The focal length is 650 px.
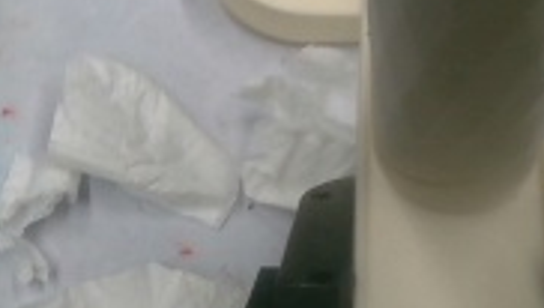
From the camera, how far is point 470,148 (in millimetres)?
84

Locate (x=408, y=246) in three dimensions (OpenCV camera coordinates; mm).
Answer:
(19, 13, 89)

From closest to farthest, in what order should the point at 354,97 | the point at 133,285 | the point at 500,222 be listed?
the point at 500,222
the point at 133,285
the point at 354,97

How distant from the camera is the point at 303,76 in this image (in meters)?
0.239

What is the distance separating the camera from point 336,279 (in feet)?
0.272

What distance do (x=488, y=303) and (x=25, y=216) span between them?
0.509ft

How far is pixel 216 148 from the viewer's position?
21.4 cm

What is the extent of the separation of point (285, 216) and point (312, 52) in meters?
0.069

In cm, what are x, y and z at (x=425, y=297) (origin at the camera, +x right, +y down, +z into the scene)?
(2.1, 1.9, 8.4)

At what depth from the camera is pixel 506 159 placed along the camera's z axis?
0.086m

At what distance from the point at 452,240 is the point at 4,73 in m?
0.182

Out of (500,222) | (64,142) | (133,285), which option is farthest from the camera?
(64,142)

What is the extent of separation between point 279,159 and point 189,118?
0.031 metres

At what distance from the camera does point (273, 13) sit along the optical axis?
0.234 m

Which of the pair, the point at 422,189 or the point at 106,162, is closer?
the point at 422,189

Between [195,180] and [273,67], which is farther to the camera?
[273,67]

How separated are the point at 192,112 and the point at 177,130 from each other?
1.7 centimetres

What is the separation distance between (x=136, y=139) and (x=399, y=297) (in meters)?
0.139

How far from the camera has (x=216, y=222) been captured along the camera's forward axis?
20.6 cm

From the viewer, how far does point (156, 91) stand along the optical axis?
219 mm

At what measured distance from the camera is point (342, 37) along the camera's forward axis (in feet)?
0.802

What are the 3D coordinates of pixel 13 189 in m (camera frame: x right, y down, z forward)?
(-0.075, 0.011, 0.206)
